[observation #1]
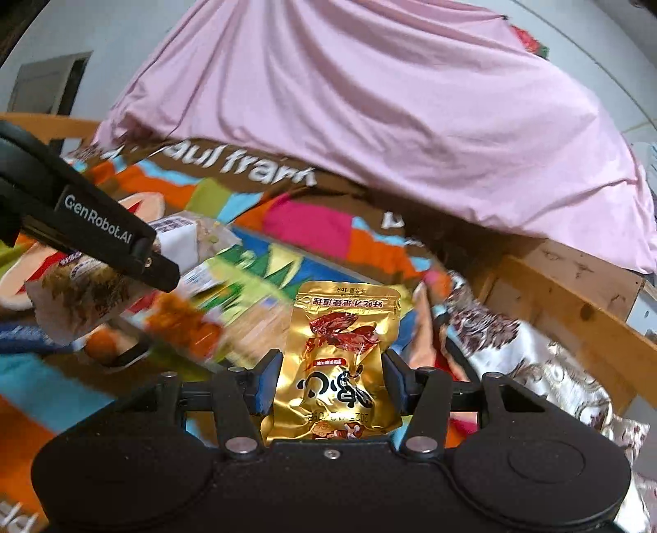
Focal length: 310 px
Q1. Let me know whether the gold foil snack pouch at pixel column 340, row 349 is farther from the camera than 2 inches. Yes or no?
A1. yes

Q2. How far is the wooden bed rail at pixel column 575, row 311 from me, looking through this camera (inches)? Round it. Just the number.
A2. 13

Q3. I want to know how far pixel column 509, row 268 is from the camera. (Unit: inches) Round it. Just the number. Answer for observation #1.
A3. 22

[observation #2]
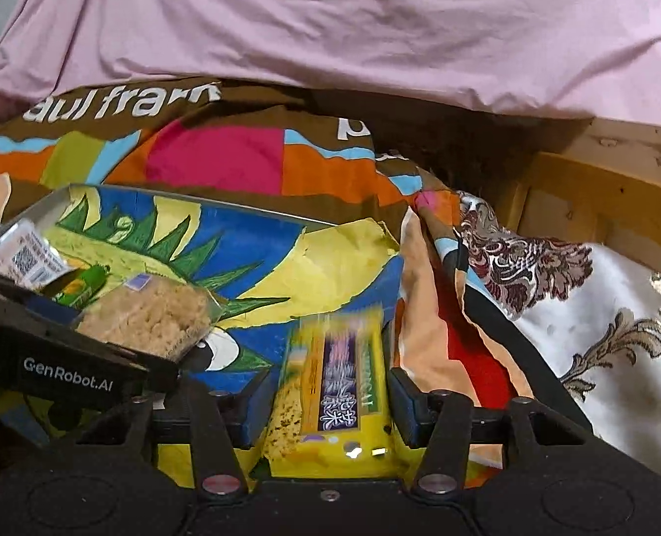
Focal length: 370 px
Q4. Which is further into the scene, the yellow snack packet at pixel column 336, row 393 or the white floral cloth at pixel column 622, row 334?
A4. white floral cloth

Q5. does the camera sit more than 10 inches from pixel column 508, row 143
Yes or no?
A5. yes

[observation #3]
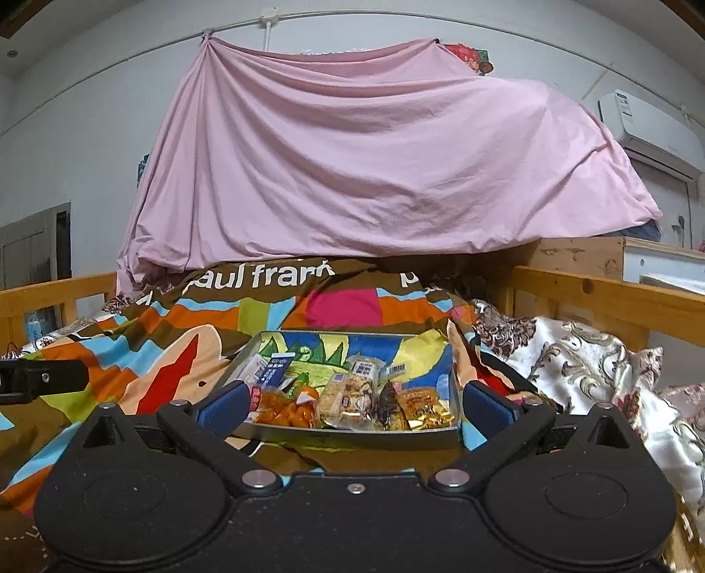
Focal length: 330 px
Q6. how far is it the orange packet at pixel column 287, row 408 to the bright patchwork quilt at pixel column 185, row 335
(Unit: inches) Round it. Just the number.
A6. 12

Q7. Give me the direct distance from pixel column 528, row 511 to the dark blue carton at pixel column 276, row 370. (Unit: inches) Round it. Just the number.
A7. 19

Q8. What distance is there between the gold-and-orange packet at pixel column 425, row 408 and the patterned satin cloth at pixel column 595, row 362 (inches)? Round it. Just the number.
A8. 9

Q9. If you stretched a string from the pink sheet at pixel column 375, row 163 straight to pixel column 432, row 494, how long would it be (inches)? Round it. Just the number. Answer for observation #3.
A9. 32

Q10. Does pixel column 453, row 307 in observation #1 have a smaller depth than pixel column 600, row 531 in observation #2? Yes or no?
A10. no

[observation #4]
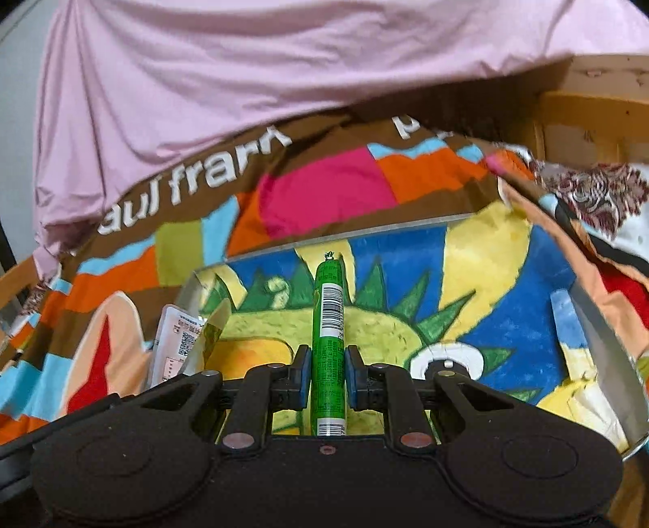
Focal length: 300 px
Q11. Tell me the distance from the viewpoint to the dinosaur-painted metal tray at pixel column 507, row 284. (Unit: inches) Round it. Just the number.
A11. 9

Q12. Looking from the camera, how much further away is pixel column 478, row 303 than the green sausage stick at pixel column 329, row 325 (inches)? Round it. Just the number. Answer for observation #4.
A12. 3

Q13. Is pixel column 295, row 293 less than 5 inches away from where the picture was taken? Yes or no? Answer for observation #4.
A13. no

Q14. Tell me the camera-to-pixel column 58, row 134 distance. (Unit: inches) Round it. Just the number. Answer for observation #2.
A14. 14

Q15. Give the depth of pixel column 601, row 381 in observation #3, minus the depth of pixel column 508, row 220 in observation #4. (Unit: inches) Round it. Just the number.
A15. 3

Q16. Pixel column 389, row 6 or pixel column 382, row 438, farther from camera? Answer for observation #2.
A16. pixel column 389, row 6

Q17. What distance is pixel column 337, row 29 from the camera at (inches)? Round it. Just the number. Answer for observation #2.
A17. 17

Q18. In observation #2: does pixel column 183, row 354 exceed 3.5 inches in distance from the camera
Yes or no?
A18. yes

